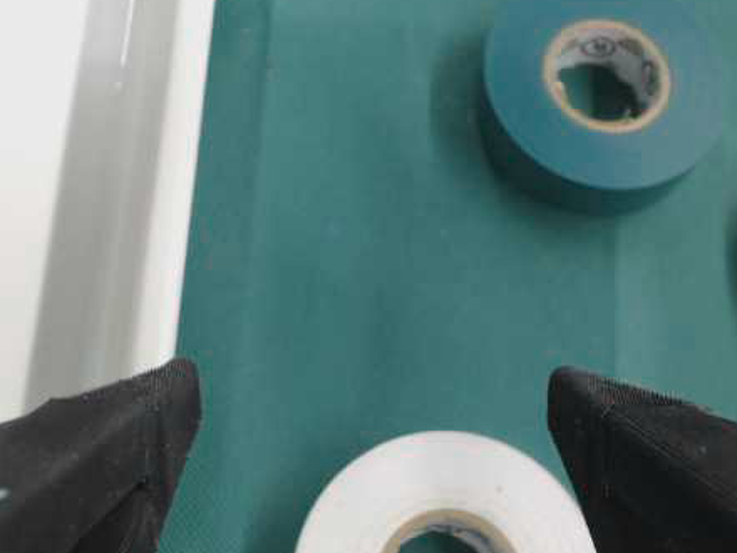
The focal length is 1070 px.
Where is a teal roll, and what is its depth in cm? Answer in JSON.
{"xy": [580, 161], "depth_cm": 29.6}
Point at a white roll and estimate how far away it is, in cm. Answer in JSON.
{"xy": [458, 483], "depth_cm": 26.3}
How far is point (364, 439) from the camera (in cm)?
28.1
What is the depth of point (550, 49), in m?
0.307
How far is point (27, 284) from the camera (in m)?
0.281
